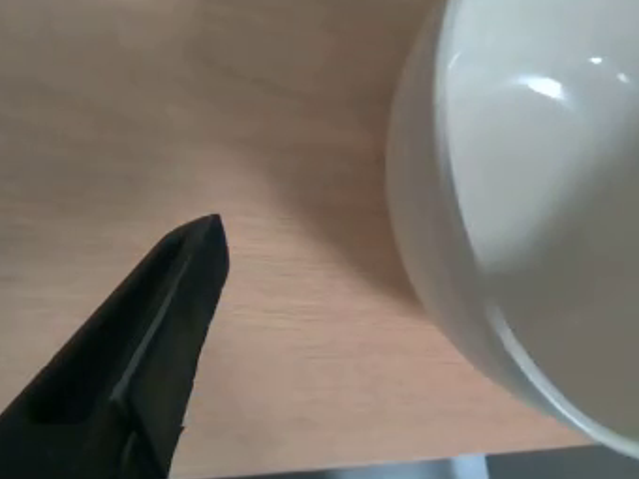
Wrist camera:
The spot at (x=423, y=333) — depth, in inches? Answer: approx. 6.9 in
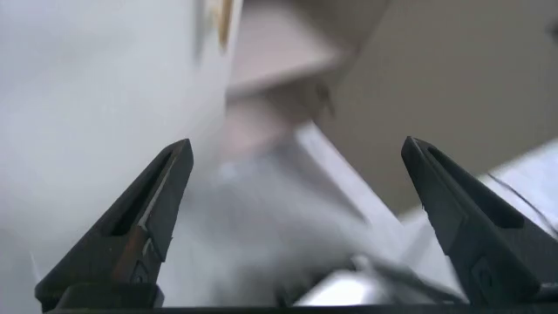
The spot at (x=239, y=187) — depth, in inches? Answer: approx. 35.5 in
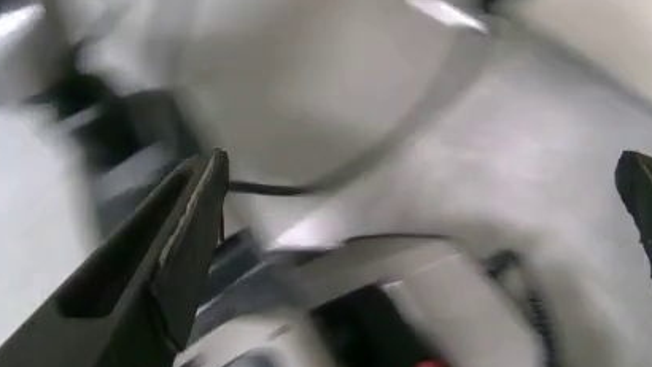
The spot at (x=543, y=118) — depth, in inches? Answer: approx. 37.0 in
